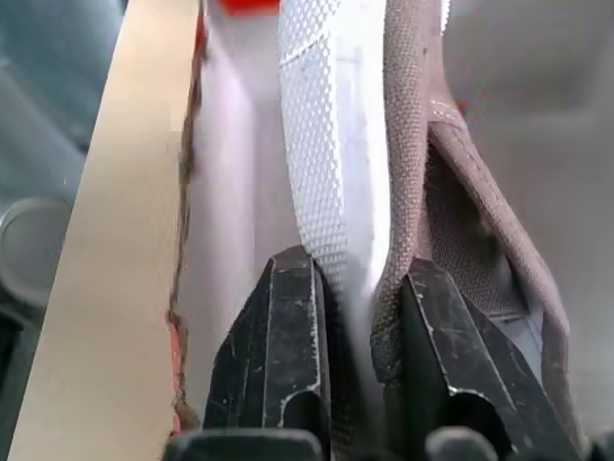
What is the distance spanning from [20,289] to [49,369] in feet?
0.754

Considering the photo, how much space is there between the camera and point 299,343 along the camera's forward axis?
0.213 ft

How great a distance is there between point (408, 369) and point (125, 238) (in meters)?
0.172

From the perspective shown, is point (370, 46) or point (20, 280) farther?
point (20, 280)

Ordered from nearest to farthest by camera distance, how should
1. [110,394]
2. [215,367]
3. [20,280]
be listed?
[215,367] → [110,394] → [20,280]

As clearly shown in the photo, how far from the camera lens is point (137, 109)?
0.243 meters

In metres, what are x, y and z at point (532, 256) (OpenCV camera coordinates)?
(0.049, 0.006, 0.111)

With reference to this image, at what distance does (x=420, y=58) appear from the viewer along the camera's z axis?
0.091 m

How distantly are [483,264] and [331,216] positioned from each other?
0.051 meters

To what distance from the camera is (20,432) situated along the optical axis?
0.631ft

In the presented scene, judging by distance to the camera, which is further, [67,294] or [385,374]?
[67,294]

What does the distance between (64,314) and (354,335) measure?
0.170 metres

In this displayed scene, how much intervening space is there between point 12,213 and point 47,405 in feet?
0.873

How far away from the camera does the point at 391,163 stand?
0.265 feet

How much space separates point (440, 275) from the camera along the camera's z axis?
0.265 feet

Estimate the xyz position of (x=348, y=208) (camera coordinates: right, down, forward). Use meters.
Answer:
(0.006, -0.003, 0.078)

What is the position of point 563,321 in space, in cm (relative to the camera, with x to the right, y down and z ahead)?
(5.7, 2.0, 11.4)

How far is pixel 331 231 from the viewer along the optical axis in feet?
0.262

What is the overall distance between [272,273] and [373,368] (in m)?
0.021

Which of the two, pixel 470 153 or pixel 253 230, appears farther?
pixel 253 230

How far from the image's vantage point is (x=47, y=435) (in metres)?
0.191

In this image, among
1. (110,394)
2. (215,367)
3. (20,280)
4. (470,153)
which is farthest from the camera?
(20,280)

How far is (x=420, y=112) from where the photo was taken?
0.288 ft
